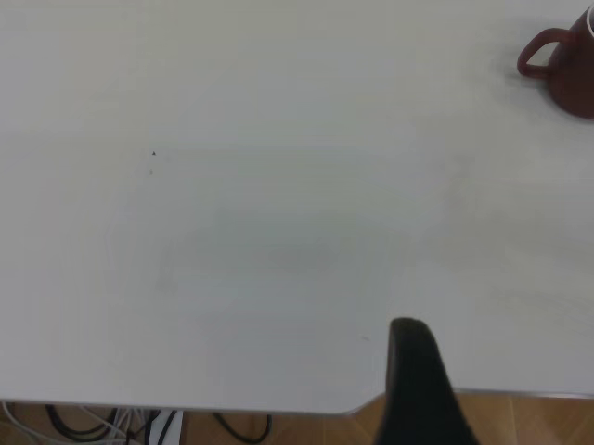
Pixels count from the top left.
Query: Looking at this photo, what's the depth of point (485, 311) (cm)? Just the number.
Result: 49.9
Query: Could you tell me how far apart point (239, 14) and point (558, 19) really are (cm)? Just the number.
Result: 35.7
Query: What depth would a depth sensor at the camera report for point (580, 100) (cm)? Just the number.
Result: 56.4
Query: Along the viewing direction, how far away is point (558, 19) (cm)? Just the number.
Result: 64.5
Query: How far into the scene is point (239, 14), counting from the camera (cm)? Just the number.
Result: 64.1
Query: Distance, point (277, 131) to point (580, 100) (cm)? Just the number.
Result: 30.0
